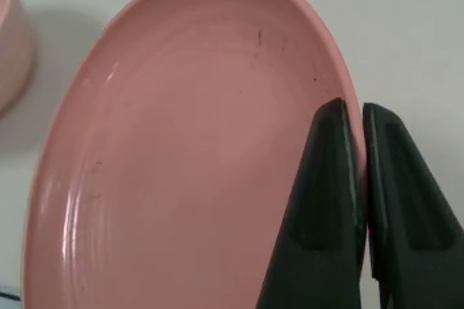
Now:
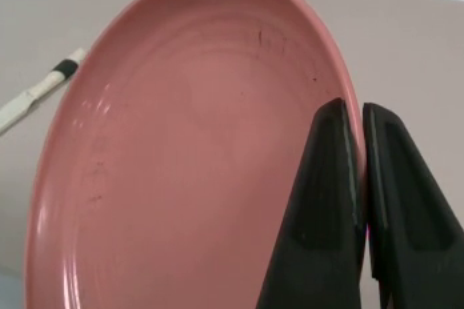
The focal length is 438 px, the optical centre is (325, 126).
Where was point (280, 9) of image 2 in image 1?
moved
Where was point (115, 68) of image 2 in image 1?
moved
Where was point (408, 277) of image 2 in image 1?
on the gripper
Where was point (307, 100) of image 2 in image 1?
moved
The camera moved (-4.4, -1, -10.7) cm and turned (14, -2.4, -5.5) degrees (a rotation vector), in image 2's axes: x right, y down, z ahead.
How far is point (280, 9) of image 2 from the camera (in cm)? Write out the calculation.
In image 1: it moved, so can't triangulate
Depth by eye ≈ 14.4 cm
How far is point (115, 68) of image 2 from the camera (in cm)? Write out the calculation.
In image 1: it moved, so can't triangulate
Depth by eye ≈ 18.0 cm
